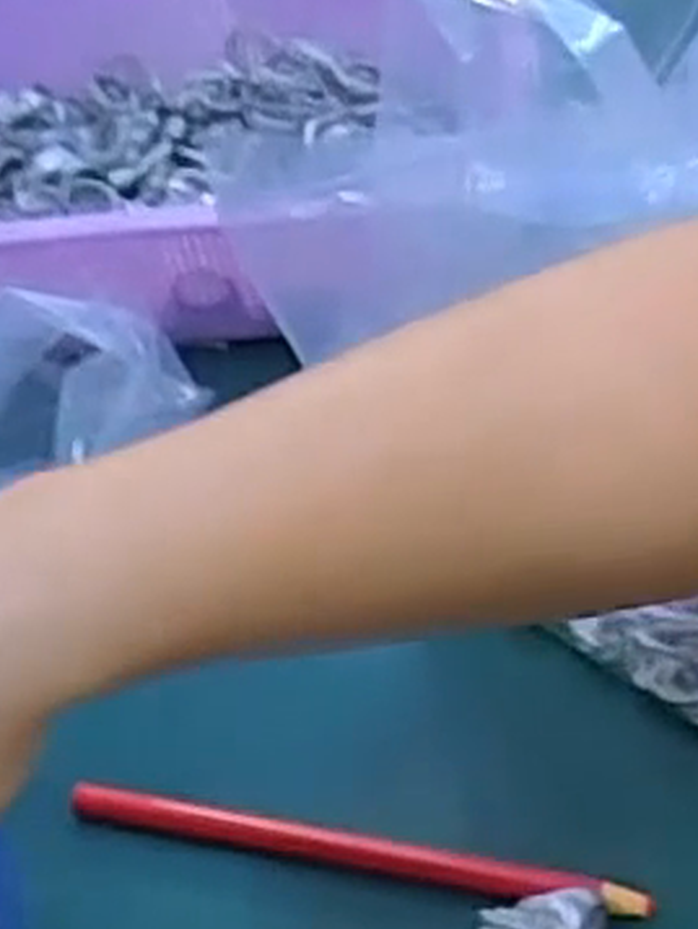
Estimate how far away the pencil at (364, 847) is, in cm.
42.8
